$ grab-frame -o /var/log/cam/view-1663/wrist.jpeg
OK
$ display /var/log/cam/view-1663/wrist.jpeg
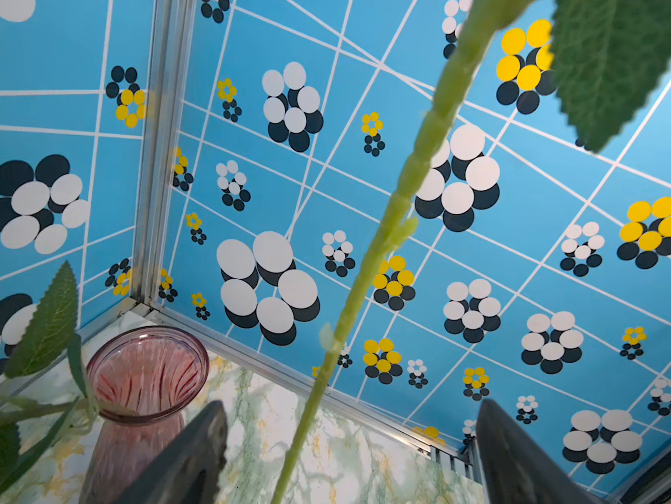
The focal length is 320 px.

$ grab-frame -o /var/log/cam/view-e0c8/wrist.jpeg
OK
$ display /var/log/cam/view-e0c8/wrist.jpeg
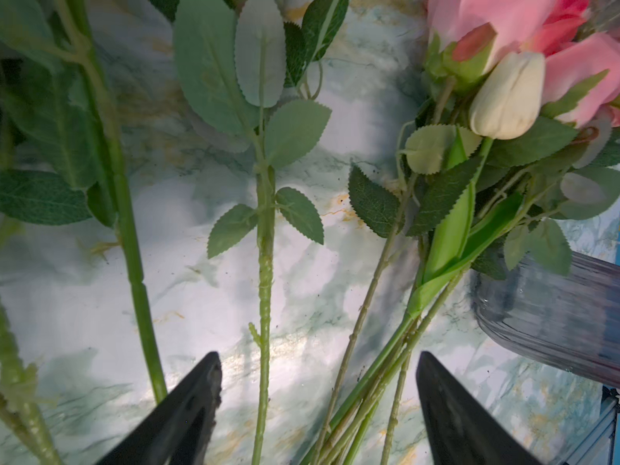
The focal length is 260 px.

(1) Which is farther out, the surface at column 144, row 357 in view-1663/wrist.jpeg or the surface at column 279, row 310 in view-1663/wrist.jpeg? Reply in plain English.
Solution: As for the surface at column 144, row 357 in view-1663/wrist.jpeg and the surface at column 279, row 310 in view-1663/wrist.jpeg, the farther away is the surface at column 279, row 310 in view-1663/wrist.jpeg.
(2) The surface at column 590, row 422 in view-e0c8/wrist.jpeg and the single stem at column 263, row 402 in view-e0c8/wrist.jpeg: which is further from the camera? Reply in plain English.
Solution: Between the surface at column 590, row 422 in view-e0c8/wrist.jpeg and the single stem at column 263, row 402 in view-e0c8/wrist.jpeg, the one lying at greater depth is the surface at column 590, row 422 in view-e0c8/wrist.jpeg.
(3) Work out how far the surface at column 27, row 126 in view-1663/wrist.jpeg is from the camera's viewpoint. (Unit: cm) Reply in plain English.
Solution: The surface at column 27, row 126 in view-1663/wrist.jpeg has a depth from the camera of 36.3 cm.
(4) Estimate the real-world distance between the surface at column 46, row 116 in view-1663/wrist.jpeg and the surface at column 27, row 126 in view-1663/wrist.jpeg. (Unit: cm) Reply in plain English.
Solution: In the real scene, the surface at column 46, row 116 in view-1663/wrist.jpeg and the surface at column 27, row 126 in view-1663/wrist.jpeg are separated by 2.2 cm, point to point.
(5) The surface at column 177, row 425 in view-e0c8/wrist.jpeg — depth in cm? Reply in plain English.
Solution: Measured from the camera, the surface at column 177, row 425 in view-e0c8/wrist.jpeg is 7.1 cm away.
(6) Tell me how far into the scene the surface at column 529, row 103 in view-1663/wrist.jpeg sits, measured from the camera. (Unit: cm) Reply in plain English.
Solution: The surface at column 529, row 103 in view-1663/wrist.jpeg sits 40.8 cm from the camera.
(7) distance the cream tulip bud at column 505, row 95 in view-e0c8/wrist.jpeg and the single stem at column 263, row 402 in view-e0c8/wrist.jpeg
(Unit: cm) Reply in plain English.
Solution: The segment joining the cream tulip bud at column 505, row 95 in view-e0c8/wrist.jpeg and the single stem at column 263, row 402 in view-e0c8/wrist.jpeg has a length of 21.7 cm.
